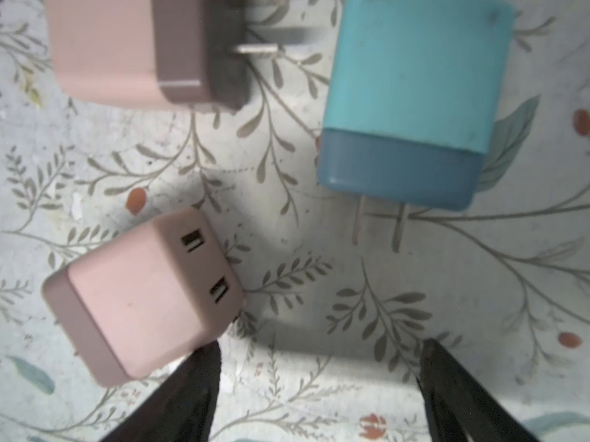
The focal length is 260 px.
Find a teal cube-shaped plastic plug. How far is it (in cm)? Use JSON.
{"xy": [412, 91], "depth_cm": 6.1}
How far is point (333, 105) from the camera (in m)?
0.064
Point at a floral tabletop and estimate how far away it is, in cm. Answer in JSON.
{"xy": [565, 299], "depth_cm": 9.3}
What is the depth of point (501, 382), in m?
0.100
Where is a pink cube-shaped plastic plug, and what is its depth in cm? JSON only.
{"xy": [140, 296], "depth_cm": 8.0}
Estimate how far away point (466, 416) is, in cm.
6.7
